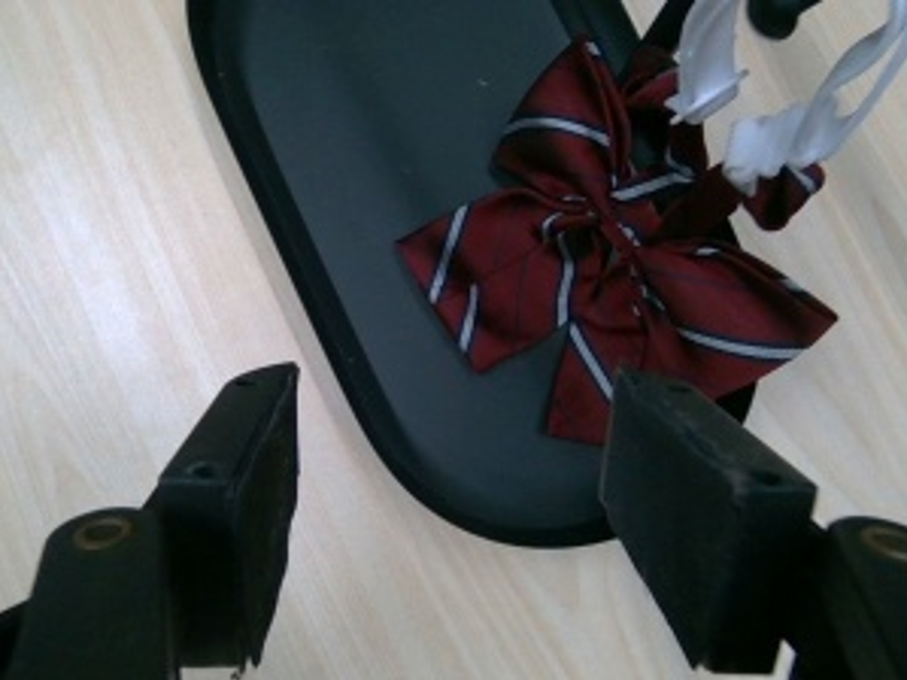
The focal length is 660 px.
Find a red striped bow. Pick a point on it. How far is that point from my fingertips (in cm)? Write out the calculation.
Where the fingertips would meet: at (438, 414), depth ≈ 11.2 cm
Red striped bow: at (565, 253), depth ≈ 25.6 cm
Forward = object depth - fingertip depth = 25.6 - 11.2 = 14.4 cm
Right of the fingertips ≈ 6.1 cm
Down from the fingertips ≈ -5.2 cm
Total distance = √(forward² + right² + down²) = √(14.4² + 6.1² + (-5.2)²) = 16.5 cm
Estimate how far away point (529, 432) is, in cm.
26.7
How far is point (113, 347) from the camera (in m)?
0.277
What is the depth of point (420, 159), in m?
0.270
